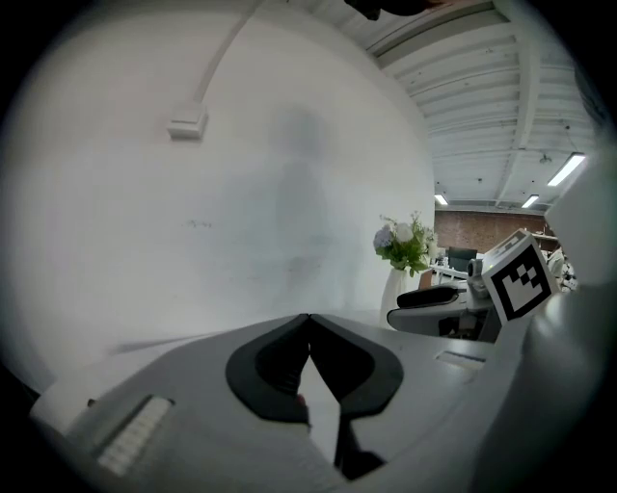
Which lies at a shorter distance from the camera: the point at (247, 309) or the point at (303, 263)?
Answer:
The closer one is the point at (247, 309).
I want to know how far the point at (303, 263) is from the point at (247, 309). Report lengths in centimeters.
Answer:
Approximately 23.0 cm.
how much further is the point at (248, 181) than the point at (193, 197) from the cam
Report lengths in centimeters.
Answer:
Around 6.5 cm deeper.
Range to the point at (260, 220)? Report lengths in centimeters.
Answer:
Looks like 39.4 cm.
In this picture, how far from the camera is the point at (180, 267)? Report lengths in centimeters.
Answer:
Maybe 29.5 cm.
If I'm looking through this camera, how far away is the point at (254, 272)? Report lengths in centimeters.
Answer:
The depth is 40.0 cm.
